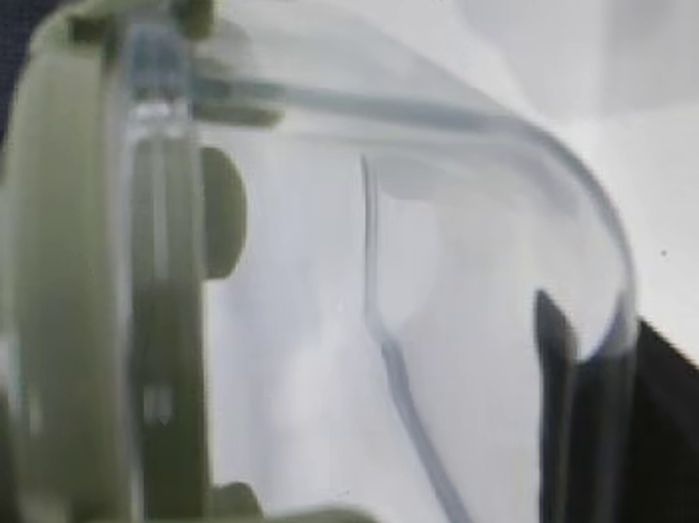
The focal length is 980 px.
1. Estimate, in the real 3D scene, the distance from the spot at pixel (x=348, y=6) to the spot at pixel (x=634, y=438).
About 22.7 centimeters, straight-line.
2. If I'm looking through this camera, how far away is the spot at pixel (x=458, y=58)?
Estimated at 26.2 centimeters.
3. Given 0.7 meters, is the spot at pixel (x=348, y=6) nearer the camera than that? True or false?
True.
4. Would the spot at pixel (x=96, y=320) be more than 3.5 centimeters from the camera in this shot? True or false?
True.
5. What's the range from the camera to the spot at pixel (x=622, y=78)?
Its depth is about 21.9 centimeters.
